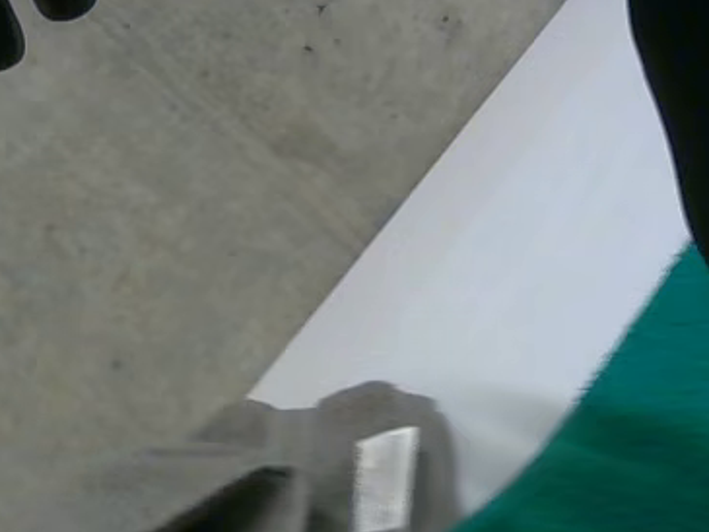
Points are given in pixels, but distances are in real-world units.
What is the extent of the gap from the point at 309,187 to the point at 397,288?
166mm

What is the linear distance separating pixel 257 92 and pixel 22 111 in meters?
0.192

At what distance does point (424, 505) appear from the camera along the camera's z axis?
0.957 ft

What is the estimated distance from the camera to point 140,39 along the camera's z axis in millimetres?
608

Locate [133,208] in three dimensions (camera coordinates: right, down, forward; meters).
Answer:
(-0.181, -0.047, 0.608)

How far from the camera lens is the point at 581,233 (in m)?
0.380

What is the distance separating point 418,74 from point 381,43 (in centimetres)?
4.4

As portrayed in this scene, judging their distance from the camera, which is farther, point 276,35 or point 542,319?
point 276,35

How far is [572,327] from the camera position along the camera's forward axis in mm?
330

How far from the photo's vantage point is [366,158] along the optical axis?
2.217ft

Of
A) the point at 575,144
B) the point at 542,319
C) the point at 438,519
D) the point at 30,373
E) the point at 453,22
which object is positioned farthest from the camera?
the point at 453,22

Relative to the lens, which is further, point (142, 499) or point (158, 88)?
point (158, 88)

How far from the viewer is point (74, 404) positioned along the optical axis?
1.955 ft

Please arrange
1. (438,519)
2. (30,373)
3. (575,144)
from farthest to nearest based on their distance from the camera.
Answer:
1. (30,373)
2. (575,144)
3. (438,519)

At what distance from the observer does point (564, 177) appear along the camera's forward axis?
1.452 feet

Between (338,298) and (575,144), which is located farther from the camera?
(338,298)

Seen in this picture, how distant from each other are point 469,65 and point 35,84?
38.2 centimetres

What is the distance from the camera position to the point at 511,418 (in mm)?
316

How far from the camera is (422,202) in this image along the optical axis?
2.073ft

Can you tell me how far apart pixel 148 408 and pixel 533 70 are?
42.7 centimetres

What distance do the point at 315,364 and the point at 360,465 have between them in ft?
0.825

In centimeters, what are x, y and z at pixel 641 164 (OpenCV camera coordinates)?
(13.9, -5.0, 38.2)

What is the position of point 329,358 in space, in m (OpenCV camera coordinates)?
(-0.019, 0.065, 0.542)
